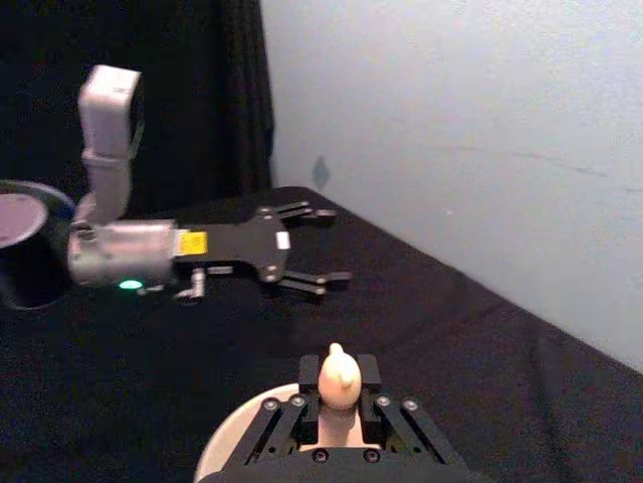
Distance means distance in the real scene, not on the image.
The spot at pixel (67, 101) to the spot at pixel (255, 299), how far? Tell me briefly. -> Estimated: 60.7 cm.
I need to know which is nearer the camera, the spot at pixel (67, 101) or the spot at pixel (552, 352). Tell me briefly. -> Going with the spot at pixel (552, 352).
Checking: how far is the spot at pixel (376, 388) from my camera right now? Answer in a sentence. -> That's 14.4 cm.
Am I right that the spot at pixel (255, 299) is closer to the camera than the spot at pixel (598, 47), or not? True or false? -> false
